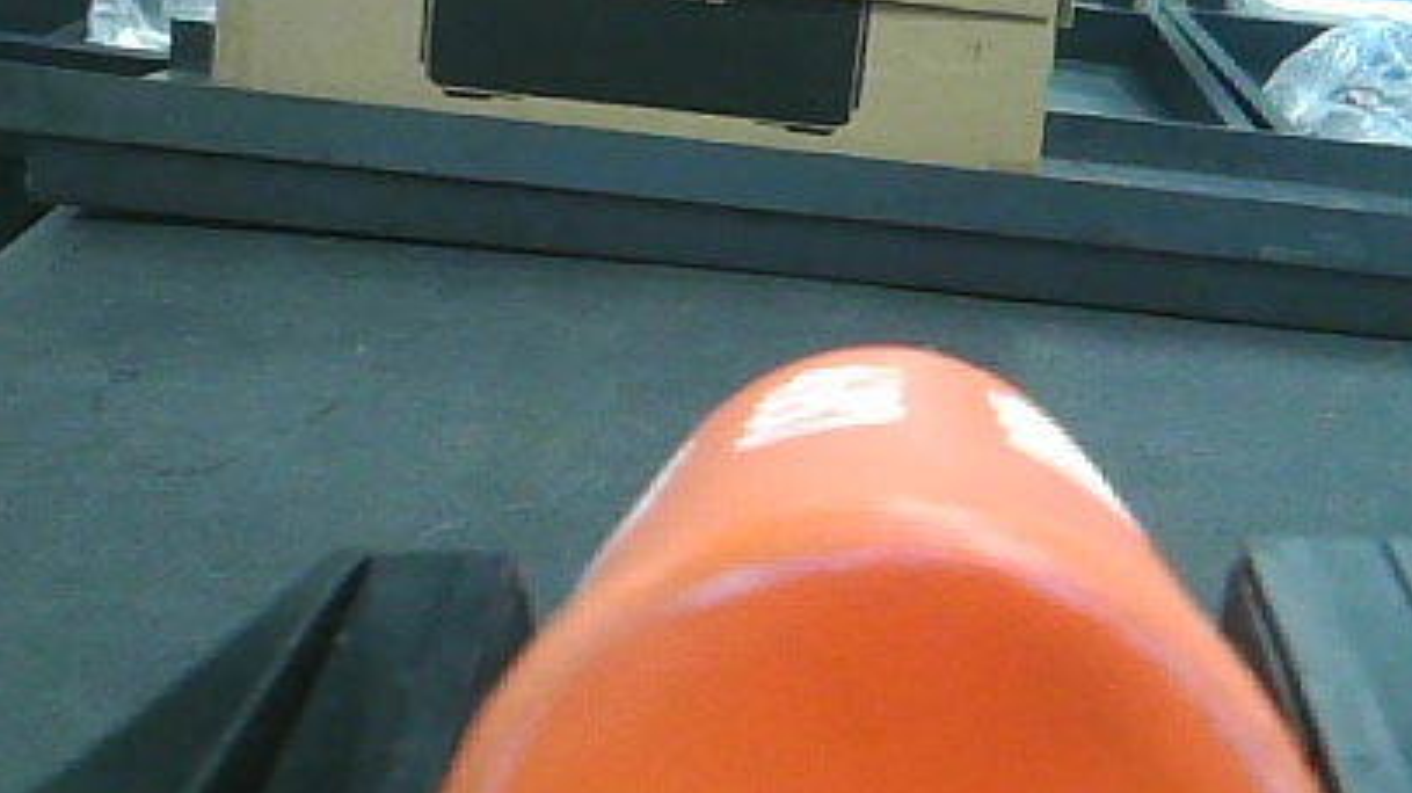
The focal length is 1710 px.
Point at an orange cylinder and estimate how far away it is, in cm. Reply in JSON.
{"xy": [881, 773], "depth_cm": 8.3}
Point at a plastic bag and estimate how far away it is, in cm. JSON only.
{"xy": [1368, 85], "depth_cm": 162.6}
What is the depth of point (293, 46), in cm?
92.8
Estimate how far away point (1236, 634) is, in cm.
10.2
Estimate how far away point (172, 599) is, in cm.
61.6
